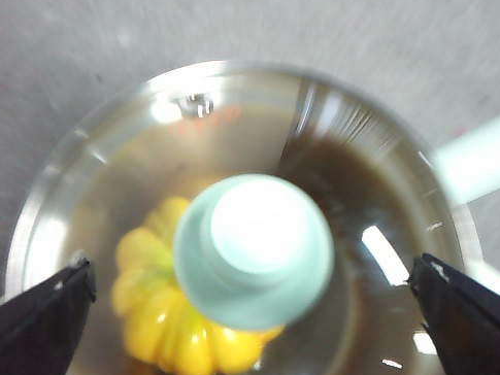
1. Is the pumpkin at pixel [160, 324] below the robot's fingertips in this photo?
Yes.
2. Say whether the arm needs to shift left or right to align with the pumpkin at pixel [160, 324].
Left, as far as I can tell.
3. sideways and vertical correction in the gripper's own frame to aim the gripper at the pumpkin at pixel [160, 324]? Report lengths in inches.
Shift 1.5 inches to the left and 2.3 inches down.
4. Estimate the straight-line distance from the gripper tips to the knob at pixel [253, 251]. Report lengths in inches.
Something like 0.2 inches.
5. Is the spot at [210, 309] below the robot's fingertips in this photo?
Yes.
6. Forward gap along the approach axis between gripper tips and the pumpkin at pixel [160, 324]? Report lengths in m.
Something like 0.049 metres.
